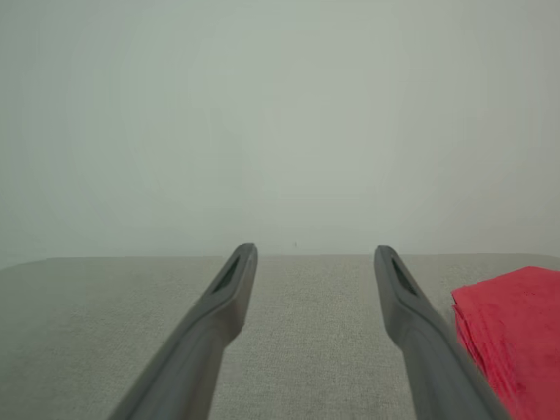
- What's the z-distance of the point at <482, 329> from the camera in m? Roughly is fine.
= 0.21
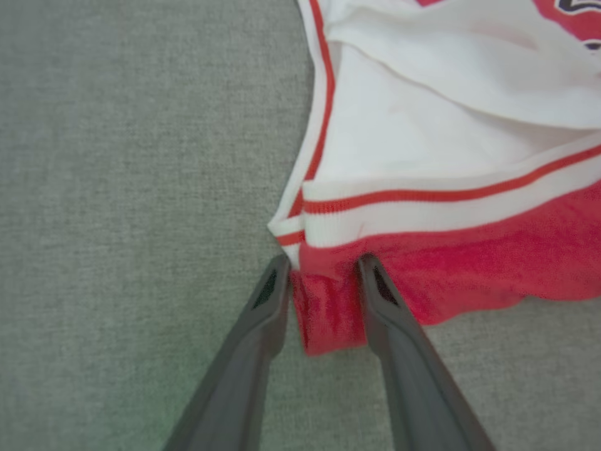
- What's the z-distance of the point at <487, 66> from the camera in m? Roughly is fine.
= 0.11
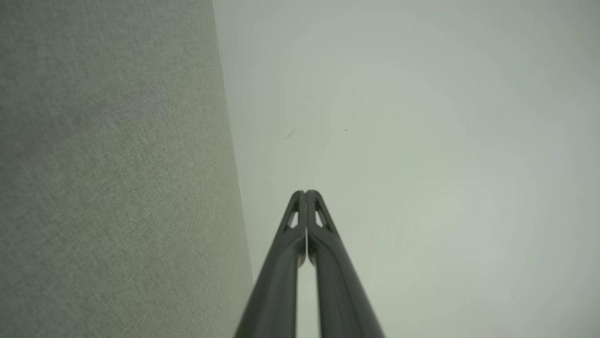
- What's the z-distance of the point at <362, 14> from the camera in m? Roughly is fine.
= 0.47
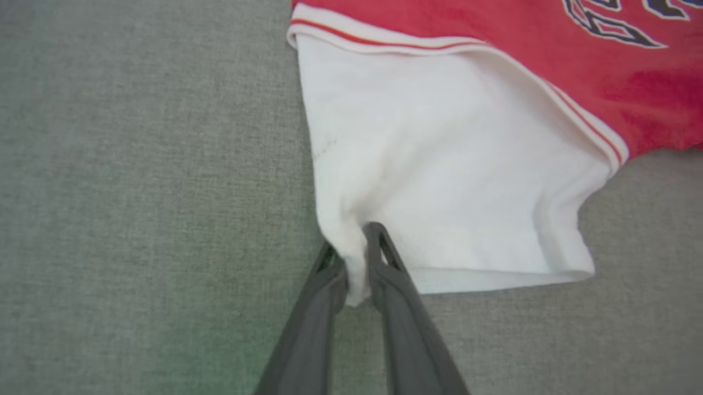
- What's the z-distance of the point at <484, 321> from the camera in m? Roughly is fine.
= 0.10
